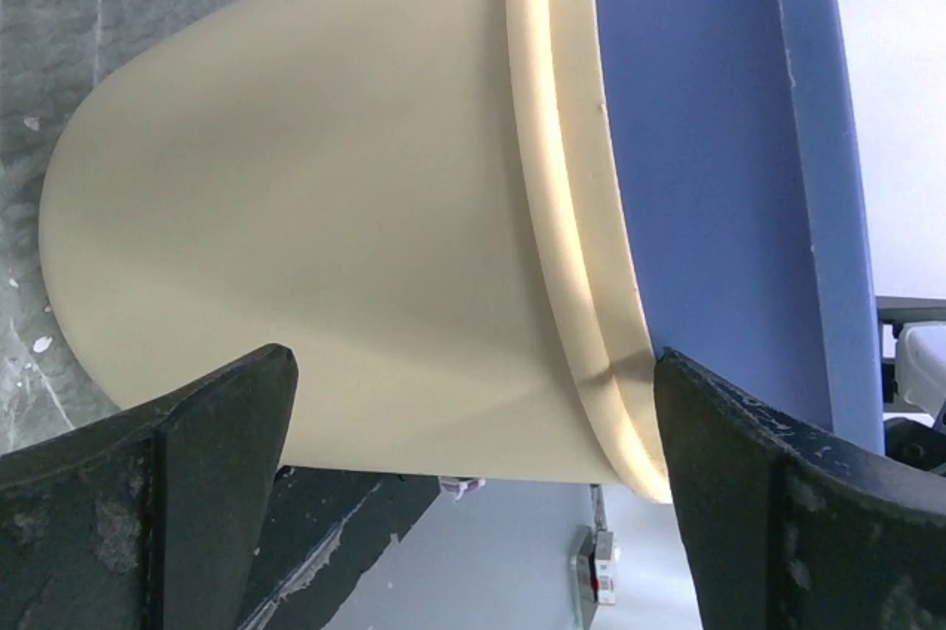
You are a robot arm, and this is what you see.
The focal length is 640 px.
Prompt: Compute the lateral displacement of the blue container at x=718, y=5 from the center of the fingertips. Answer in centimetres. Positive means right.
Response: 4.7

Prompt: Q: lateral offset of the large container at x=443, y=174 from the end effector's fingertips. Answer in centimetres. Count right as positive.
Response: -0.6

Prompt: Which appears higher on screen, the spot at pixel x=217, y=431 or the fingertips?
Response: the fingertips

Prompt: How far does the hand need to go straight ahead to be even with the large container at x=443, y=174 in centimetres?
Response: 3.2

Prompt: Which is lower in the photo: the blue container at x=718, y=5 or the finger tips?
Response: the finger tips

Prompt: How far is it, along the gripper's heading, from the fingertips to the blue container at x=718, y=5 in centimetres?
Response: 3.5

